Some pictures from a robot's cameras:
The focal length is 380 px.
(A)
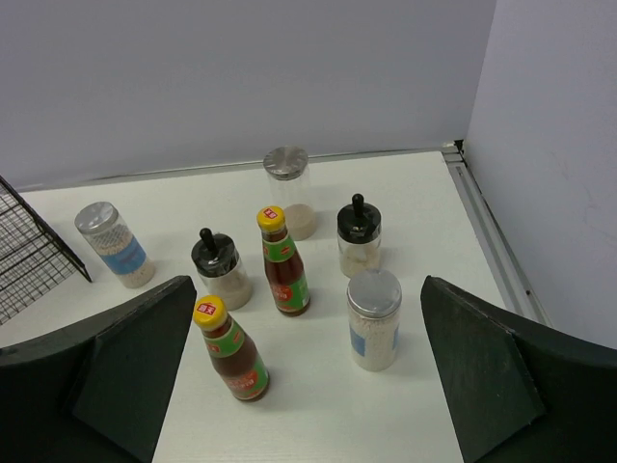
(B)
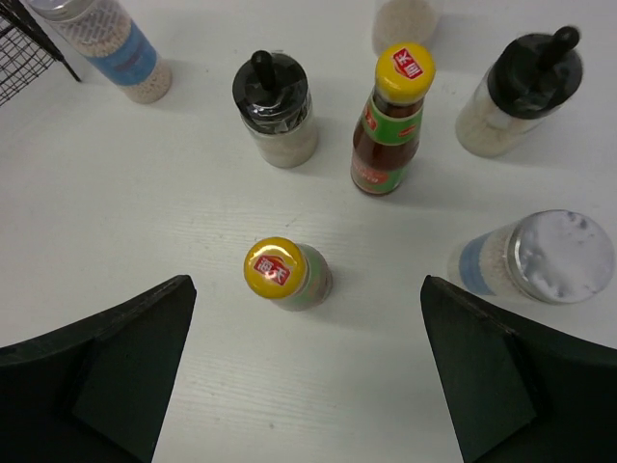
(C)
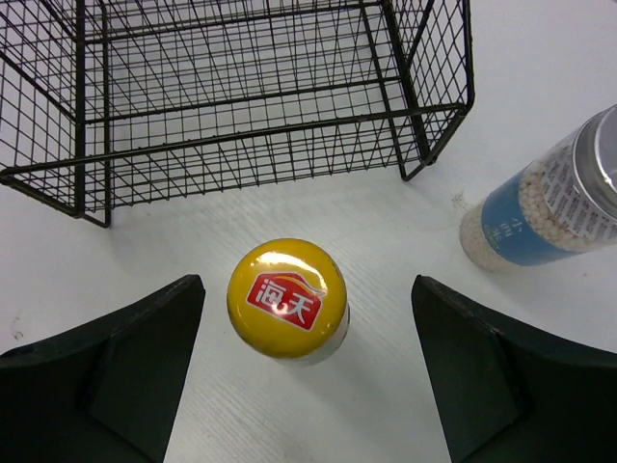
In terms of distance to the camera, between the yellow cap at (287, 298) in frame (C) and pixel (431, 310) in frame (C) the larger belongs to pixel (431, 310) in frame (C).
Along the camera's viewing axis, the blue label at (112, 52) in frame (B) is 0.341 m out.
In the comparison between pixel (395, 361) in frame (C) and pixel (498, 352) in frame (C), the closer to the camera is pixel (498, 352) in frame (C).
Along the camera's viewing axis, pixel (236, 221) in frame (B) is 0.396 m out.
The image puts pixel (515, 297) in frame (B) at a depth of 0.254 m.
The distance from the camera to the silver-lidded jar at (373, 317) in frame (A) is 0.392 m.
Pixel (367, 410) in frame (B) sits 0.355 m from the camera.
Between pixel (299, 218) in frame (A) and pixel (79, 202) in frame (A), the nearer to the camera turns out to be pixel (299, 218) in frame (A).
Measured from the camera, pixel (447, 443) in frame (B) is 0.345 m away.
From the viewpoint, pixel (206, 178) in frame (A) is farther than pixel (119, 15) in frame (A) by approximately 0.188 m.
